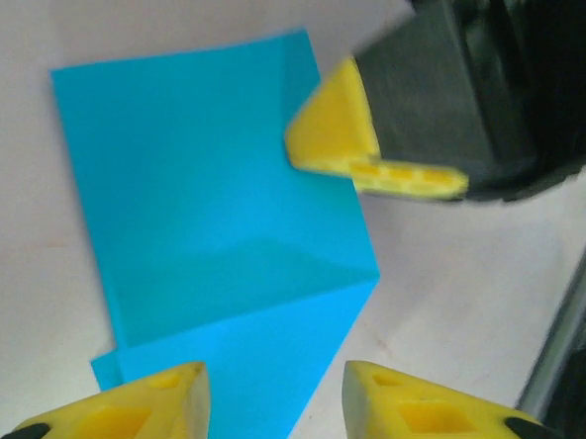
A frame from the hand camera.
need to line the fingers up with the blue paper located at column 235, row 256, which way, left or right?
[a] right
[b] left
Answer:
[b]
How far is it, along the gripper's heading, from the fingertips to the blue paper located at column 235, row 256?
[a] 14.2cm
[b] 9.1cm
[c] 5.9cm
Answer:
[c]
